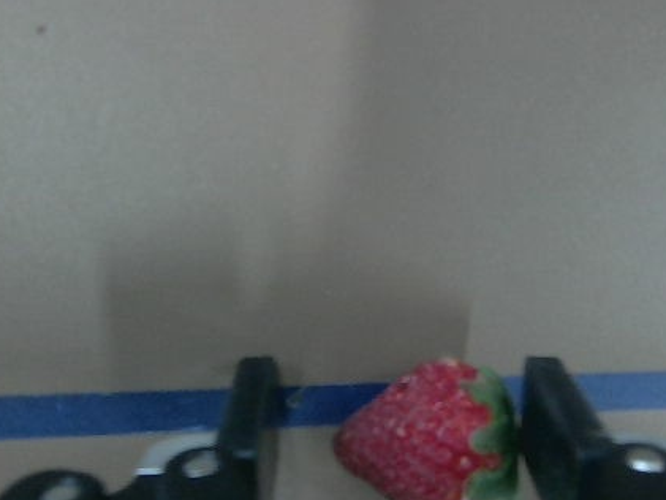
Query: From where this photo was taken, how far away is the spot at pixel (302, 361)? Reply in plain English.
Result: Close to 15.3 cm.
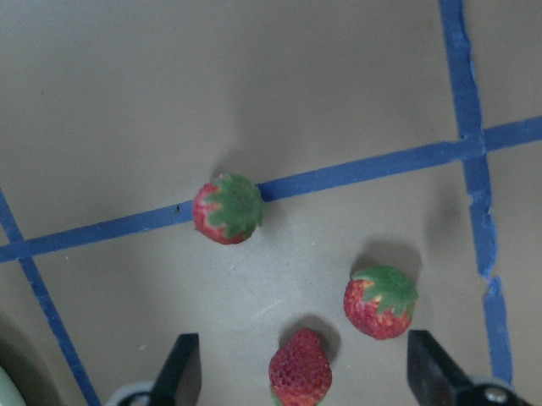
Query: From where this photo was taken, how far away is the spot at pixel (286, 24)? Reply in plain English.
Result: Close to 16.2 cm.
